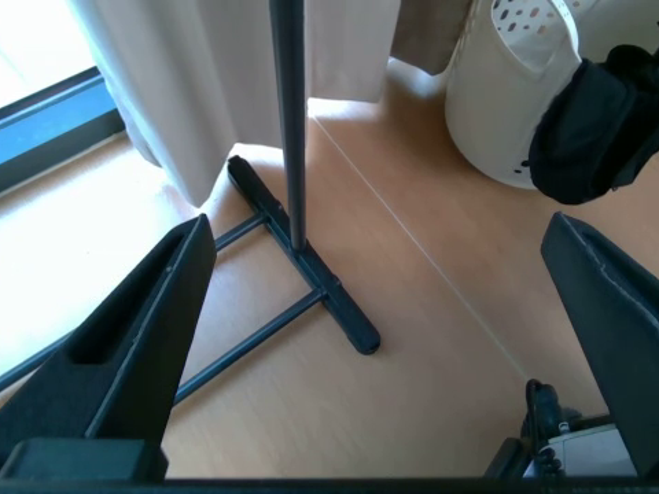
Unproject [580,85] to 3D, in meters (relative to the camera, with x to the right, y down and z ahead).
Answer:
(0.283, -0.183, 0.493)

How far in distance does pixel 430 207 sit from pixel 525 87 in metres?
0.28

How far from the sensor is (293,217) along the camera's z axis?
605mm

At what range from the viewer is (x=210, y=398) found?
0.68 meters

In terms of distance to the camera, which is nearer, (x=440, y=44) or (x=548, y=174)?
(x=548, y=174)

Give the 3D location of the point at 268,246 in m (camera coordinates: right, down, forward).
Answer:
(-0.104, -0.001, 0.767)

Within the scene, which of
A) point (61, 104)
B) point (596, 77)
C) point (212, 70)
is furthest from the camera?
point (61, 104)

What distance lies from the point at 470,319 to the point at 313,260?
27.8 centimetres

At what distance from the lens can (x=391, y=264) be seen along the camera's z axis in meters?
0.77

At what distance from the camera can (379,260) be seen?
0.77 m

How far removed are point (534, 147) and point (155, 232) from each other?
1.959ft

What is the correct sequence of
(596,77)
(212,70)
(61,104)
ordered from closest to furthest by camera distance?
(596,77)
(212,70)
(61,104)

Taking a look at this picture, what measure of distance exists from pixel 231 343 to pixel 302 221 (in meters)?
0.23

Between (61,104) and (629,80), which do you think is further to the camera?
(61,104)

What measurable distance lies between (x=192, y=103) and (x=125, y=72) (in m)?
0.14

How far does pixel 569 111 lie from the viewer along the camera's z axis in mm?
510

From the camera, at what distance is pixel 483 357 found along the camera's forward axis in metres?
0.72

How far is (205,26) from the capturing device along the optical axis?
0.56 m

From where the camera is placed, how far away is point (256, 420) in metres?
0.67

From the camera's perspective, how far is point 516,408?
0.69 meters

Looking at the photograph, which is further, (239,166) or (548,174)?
(239,166)

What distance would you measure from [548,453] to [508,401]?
0.28m

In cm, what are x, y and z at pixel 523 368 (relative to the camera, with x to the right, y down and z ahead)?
(31.5, 19.7, 71.3)
